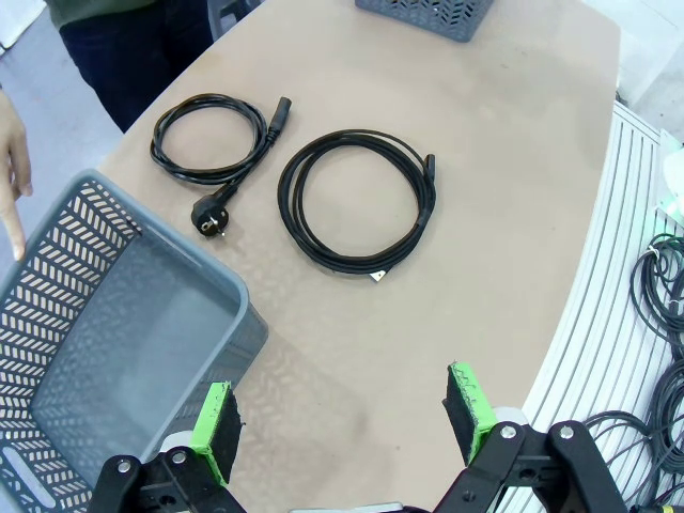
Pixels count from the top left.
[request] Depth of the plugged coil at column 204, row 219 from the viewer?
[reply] 37.9 cm
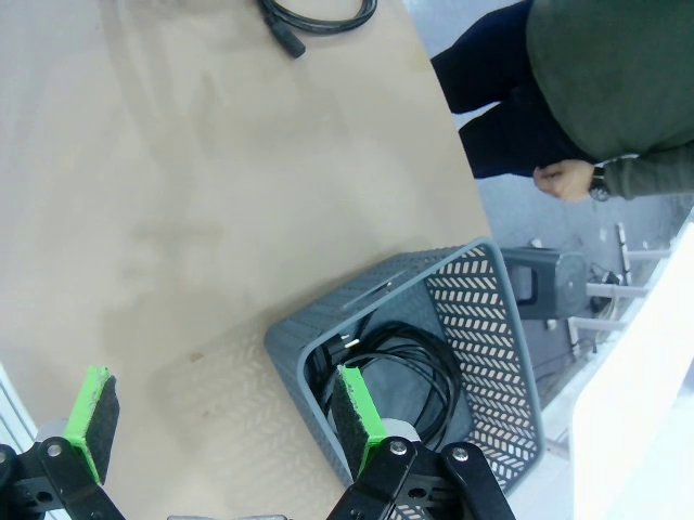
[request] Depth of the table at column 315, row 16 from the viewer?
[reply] 39.1 cm
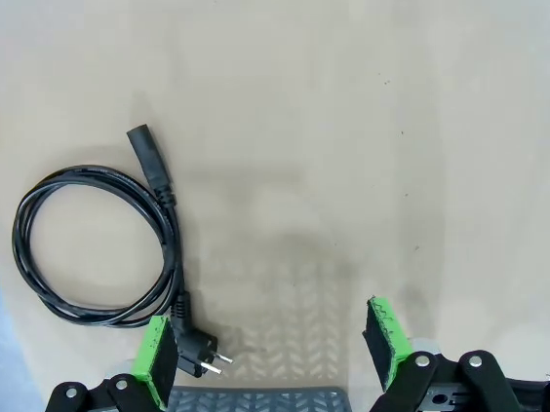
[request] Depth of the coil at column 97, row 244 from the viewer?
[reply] 26.1 cm
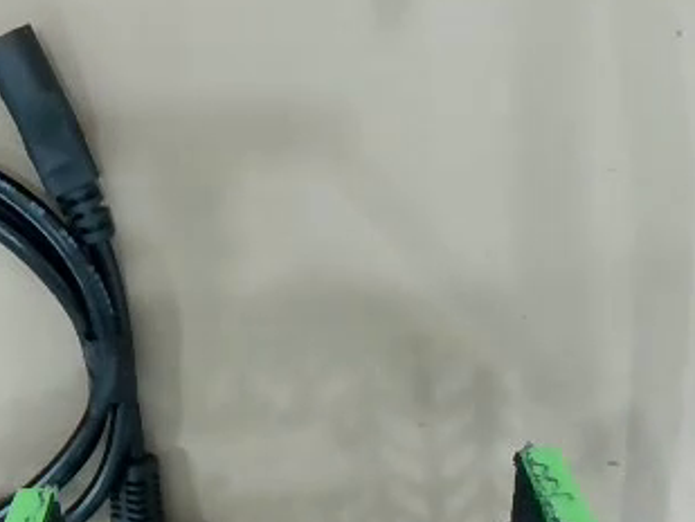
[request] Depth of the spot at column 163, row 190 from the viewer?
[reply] 22.0 cm
